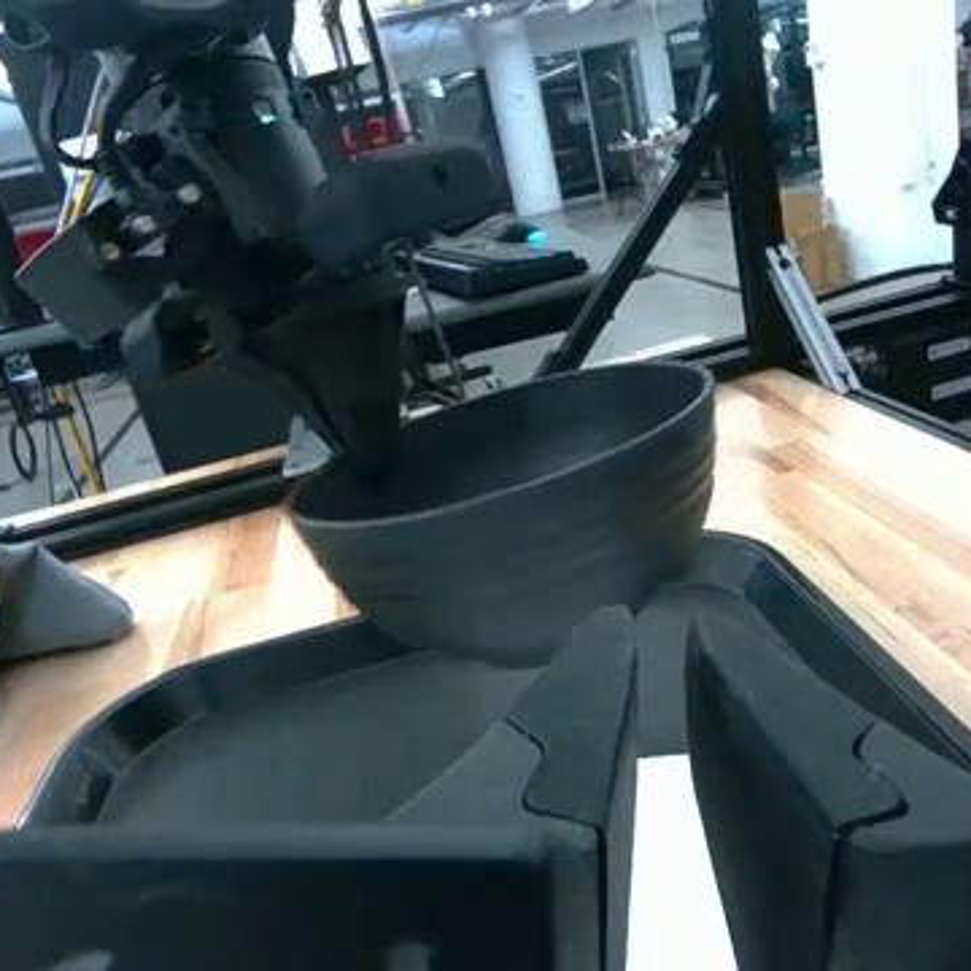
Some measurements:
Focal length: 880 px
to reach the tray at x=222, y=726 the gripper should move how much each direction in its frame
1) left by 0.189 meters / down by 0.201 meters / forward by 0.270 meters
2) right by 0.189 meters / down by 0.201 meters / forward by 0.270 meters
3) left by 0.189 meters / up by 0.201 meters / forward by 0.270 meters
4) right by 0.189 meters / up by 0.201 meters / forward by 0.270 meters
1) left by 0.189 meters / down by 0.201 meters / forward by 0.270 meters
